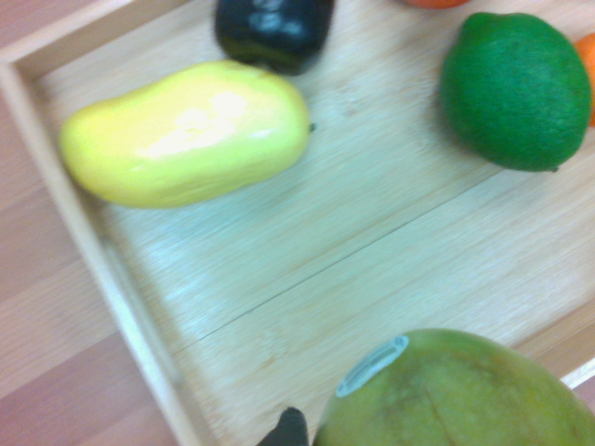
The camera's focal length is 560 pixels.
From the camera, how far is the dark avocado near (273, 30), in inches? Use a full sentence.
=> The dark avocado near (273, 30) has a depth from the camera of 10 inches.
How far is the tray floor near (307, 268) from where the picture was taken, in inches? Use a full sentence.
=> The tray floor near (307, 268) lies at roughly 12 inches from the camera.
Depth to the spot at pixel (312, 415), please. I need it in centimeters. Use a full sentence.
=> In camera coordinates, the spot at pixel (312, 415) has a depth of 29 centimeters.
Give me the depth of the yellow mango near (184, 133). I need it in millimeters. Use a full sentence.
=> The depth of the yellow mango near (184, 133) is 245 millimeters.
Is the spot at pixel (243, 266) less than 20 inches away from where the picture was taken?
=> Yes.
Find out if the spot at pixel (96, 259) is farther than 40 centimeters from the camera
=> No.
